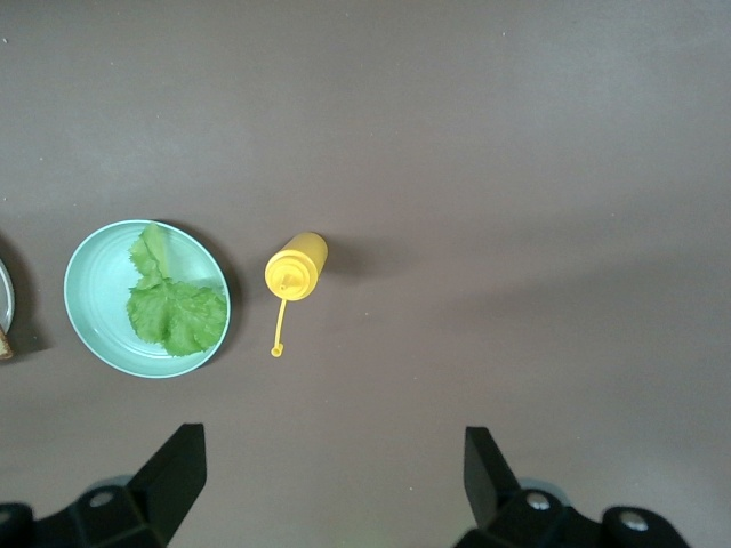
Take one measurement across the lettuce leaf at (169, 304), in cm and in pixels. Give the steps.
Real span: about 13.5 cm
Edge pixels: (134, 264), (208, 348)
Apparent span = sqrt((208 - 134)^2 + (348 - 264)^2) = 112 px
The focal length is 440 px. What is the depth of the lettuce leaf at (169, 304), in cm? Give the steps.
Distance from the camera = focal length * real span / apparent span = 440 * 13.5 / 112 = 53.0 cm
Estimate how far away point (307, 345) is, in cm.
56.9
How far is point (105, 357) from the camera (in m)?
0.549
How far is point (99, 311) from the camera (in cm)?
55.1
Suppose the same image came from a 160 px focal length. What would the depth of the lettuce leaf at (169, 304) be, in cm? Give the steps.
Distance from the camera = focal length * real span / apparent span = 160 * 13.5 / 112 = 19.3 cm
